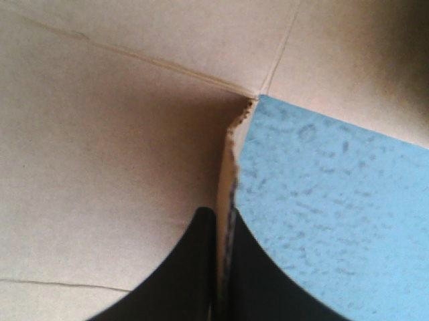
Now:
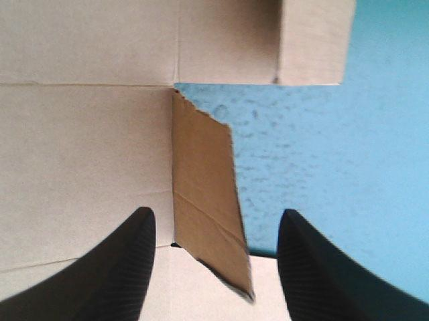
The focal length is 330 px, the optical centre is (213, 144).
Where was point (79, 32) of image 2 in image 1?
out of view
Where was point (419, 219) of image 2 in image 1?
out of view
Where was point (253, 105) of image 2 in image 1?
[347, 135]
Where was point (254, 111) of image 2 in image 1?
[345, 142]
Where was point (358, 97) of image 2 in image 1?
out of view
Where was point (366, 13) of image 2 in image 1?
out of view
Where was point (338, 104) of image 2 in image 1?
out of view
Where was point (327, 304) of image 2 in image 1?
on the gripper
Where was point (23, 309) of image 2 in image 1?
on the gripper
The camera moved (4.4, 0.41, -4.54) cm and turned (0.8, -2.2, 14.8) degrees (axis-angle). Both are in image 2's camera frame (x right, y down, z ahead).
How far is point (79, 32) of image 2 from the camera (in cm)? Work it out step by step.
In image 1: out of view, so can't triangulate
Estimated depth ≈ 16.4 cm
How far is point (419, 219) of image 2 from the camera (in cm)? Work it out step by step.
In image 1: out of view, so can't triangulate
Estimated depth ≈ 28.2 cm
